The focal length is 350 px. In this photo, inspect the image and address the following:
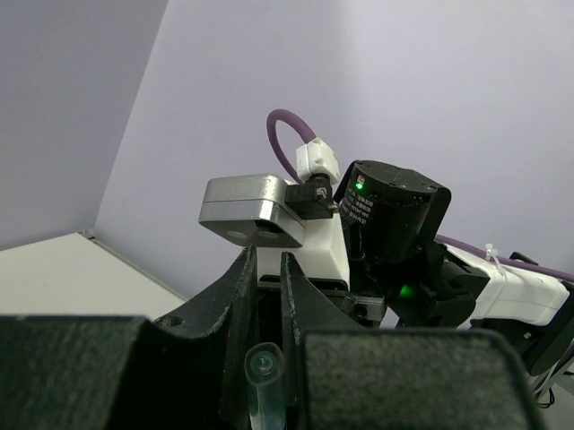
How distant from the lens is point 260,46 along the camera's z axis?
70.4 centimetres

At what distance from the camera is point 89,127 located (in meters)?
0.727

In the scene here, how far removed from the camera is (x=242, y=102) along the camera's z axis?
0.736 meters

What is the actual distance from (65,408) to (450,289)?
0.272 metres

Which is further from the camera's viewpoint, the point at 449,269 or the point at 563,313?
the point at 563,313

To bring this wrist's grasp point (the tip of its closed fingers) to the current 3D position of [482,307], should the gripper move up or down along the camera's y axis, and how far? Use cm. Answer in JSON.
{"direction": "down", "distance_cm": 6.2}

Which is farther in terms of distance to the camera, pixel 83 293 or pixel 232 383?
pixel 83 293

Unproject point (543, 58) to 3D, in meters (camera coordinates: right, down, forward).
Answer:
(0.423, -0.260, 0.569)

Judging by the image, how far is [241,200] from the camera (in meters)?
0.153

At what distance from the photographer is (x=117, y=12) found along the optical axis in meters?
0.651

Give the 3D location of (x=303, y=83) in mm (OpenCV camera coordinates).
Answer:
(35, -264, 692)

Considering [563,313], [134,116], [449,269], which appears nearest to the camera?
[449,269]

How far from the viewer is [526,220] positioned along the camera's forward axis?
62.0 centimetres

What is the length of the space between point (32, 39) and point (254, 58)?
375 mm

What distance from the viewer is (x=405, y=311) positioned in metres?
0.265

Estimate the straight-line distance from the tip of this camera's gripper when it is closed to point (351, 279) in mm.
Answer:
101

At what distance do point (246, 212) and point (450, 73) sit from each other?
61.1 cm

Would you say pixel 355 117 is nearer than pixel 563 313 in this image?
No

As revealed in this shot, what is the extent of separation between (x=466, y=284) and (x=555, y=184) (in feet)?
1.545

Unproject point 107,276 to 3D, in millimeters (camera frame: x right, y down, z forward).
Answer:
(-376, 124, 735)

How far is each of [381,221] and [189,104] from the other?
0.669 m

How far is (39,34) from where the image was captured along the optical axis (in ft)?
1.803

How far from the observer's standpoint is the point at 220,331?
6.7cm

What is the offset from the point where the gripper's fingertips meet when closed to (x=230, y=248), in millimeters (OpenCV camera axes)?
(-122, 54, 656)

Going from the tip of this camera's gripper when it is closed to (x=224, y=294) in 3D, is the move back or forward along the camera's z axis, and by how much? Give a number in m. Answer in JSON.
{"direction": "back", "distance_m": 0.054}

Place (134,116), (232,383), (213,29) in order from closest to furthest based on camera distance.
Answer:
1. (232,383)
2. (213,29)
3. (134,116)

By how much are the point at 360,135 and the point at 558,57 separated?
0.335m
